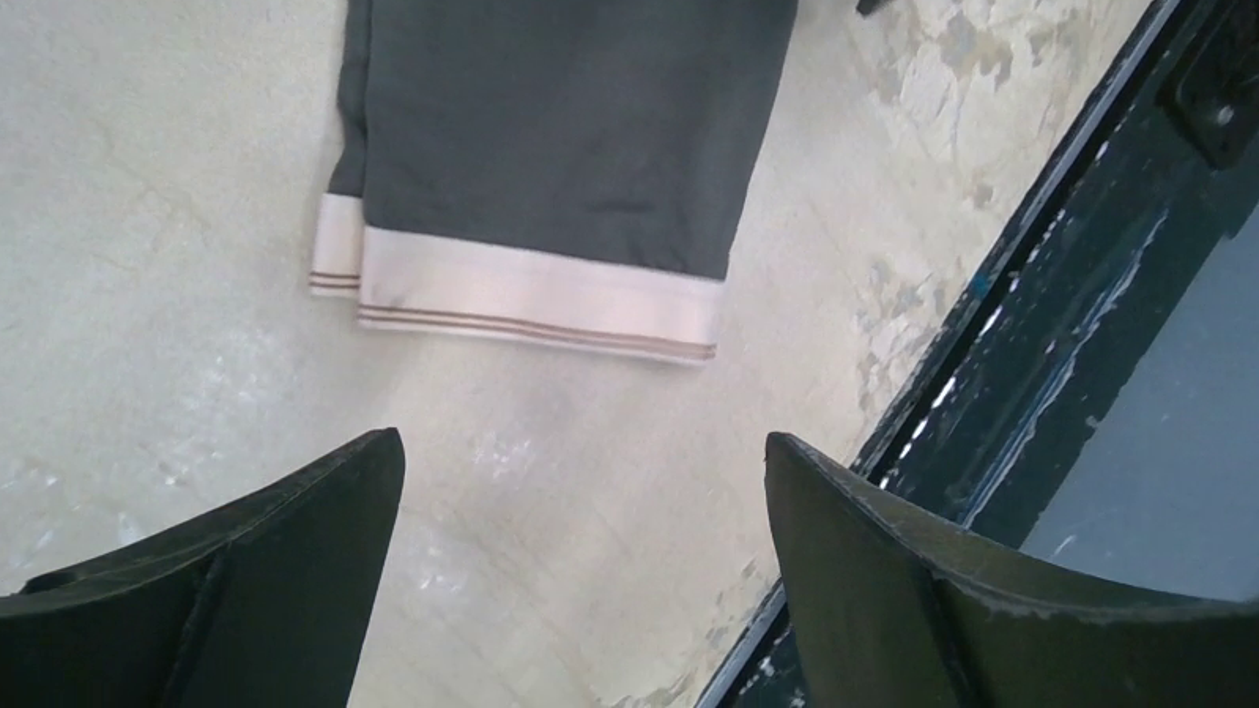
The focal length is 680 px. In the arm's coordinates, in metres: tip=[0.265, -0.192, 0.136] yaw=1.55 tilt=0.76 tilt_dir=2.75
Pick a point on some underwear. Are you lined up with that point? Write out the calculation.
Underwear: at (558, 84)
Going straight down, the gripper lands at: (489, 351)
Error right in the picture ≈ 0.027 m
Error up in the picture ≈ 0.103 m
Picture right, in the arm's axes = (cos(yaw), sin(yaw)) = (cos(1.55), sin(1.55)) = (0.021, 1.000)
Picture up, in the arm's axes = (-sin(yaw), cos(yaw)) = (-1.000, 0.021)
Move = error right × picture right + error up × picture up = 0.027 × (0.021, 1.000) + 0.103 × (-1.000, 0.021) = (-0.102, 0.029) m
Goal = tip + move = (0.265, -0.192) + (-0.102, 0.029) = (0.163, -0.163) m
Length of the move = √((-0.102)² + 0.029²) = 0.106 m
Lined up (within 0.02 m)? 0.106 ≥ 0.02, so no
